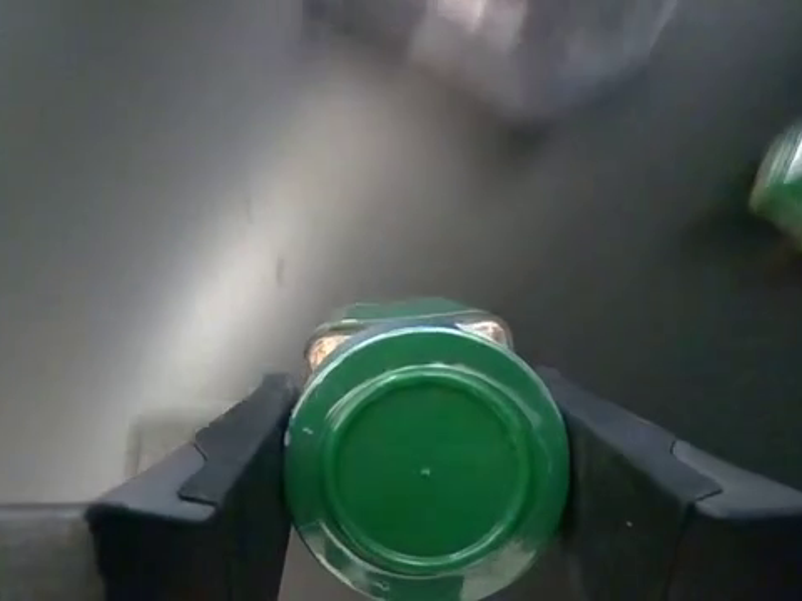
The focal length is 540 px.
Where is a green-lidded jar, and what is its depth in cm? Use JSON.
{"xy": [428, 439], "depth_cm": 7.9}
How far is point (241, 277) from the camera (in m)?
0.292
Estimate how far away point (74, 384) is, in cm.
27.7
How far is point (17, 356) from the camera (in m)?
0.276
